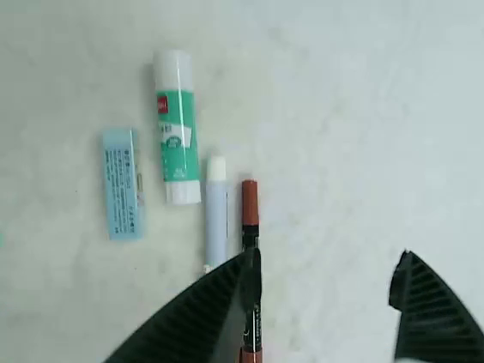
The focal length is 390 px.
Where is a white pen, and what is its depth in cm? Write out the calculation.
Pixel: (216, 171)
Edge pixels: (206, 214), (226, 214)
Apparent size = 226 − 206 = 20 px
Real size ≈ 1.3 cm
Distance = focal length × real size ÷ apparent size = 390 × 1.3 ÷ 20 = 25.4 cm
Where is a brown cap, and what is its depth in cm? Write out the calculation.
Pixel: (251, 216)
Edge pixels: (250, 179), (250, 225)
Apparent size = 225 − 179 = 46 px
Real size ≈ 3.0 cm
Distance = focal length × real size ÷ apparent size = 390 × 3.0 ÷ 46 = 25.4 cm
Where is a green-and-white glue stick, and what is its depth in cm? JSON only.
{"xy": [172, 63], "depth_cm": 22.9}
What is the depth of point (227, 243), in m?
0.255
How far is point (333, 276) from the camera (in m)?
0.280
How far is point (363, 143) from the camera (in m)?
0.276
